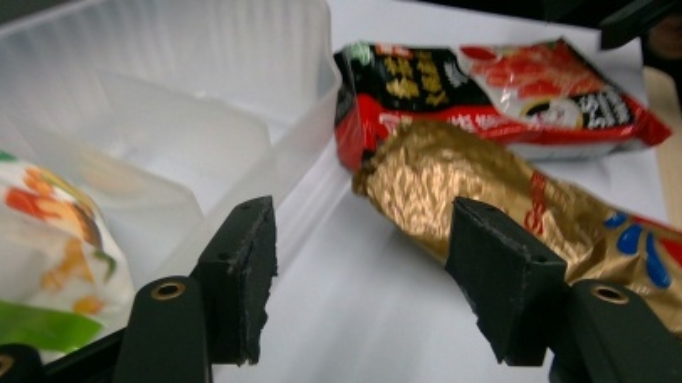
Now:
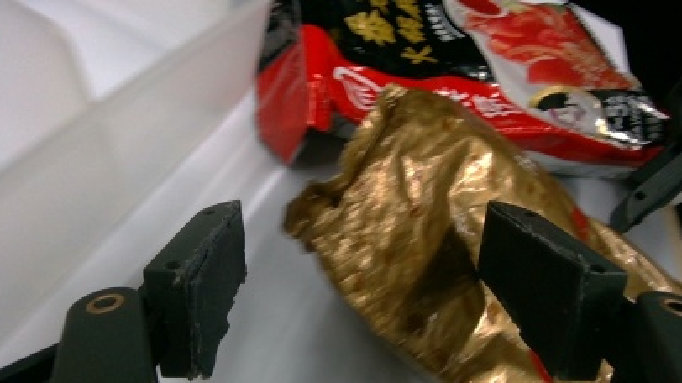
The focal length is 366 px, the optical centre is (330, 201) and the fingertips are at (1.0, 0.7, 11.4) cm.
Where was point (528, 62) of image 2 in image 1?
[518, 87]
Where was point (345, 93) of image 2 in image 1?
[386, 129]
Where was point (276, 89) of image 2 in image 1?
[346, 134]
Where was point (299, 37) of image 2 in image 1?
[356, 103]
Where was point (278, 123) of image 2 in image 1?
[348, 152]
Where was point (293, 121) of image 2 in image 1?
[356, 150]
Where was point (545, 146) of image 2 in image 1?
[528, 139]
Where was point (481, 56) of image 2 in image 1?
[480, 89]
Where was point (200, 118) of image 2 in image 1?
[305, 157]
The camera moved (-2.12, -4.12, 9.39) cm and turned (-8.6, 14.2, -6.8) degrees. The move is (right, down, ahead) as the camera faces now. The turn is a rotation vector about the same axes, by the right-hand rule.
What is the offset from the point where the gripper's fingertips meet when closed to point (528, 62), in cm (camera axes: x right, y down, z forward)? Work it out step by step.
In image 1: (518, 87)
Lens distortion: small
Corrected for the turn = (518, 87) rotated by (8.6, -14.2, 6.8) degrees = (435, 55)
Shift in x = 435 - 528 = -93 px
Pixels from centre = 435 - 330 = 105 px
Depth = (focal length * move right - pixels from centre * move ahead) / shift = (366 * (-2.12) - 105 * 9.39) / (-93) = (-775.92 - 985.95) / (-93) = -1761.87 / (-93) = 18.9 cm
Right of the camera = (x - centre x) * depth / focal length = (528 - 330) * 18.9 / 366 = 10.2 cm
Down from the camera = (y - centre y) * depth / focal length = (62 - 201) * 18.9 / 366 = -7.2 cm
Offset = (right, down, depth) - fingertips = (10.2, -7.2, 18.9) - (1.0, 0.7, 11.4) = (9.2, -7.9, 7.5) cm
If I closed now, would that point be between the fingertips? no
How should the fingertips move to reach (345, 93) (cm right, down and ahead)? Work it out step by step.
In image 1: (386, 129)
Lens distortion: small
Corrected for the turn = (386, 129) rotated by (8.6, -14.2, 6.8) degrees = (307, 73)
Shift in x = 307 - 345 = -38 px
Pixels from centre = 307 - 330 = -23 px
Depth = (focal length * move right - pixels from centre * move ahead) / shift = (366 * (-2.12) - (-23) * 9.39) / (-38) = (-775.92 - (-215.97)) / (-38) = -559.95 / (-38) = 14.7 cm
Right of the camera = (x - centre x) * depth / focal length = (345 - 330) * 14.7 / 366 = 0.6 cm
Down from the camera = (y - centre y) * depth / focal length = (93 - 201) * 14.7 / 366 = -4.3 cm
Offset = (right, down, depth) - fingertips = (0.6, -4.3, 14.7) - (1.0, 0.7, 11.4) = (-0.4, -5.0, 3.3) cm
If I closed now, would that point be between the fingertips? no
